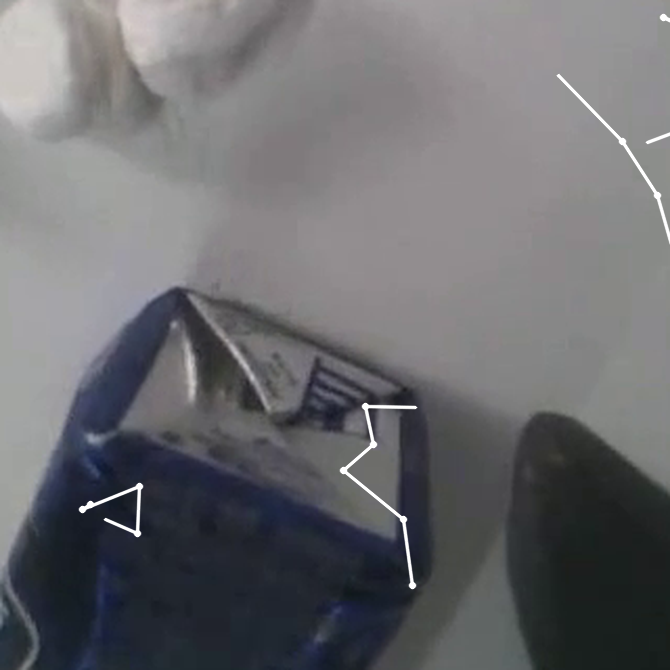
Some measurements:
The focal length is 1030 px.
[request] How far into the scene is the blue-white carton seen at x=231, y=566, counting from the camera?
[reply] 4.6 inches
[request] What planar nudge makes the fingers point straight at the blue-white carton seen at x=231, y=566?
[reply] right: 0.0 inches, down: 0.3 inches
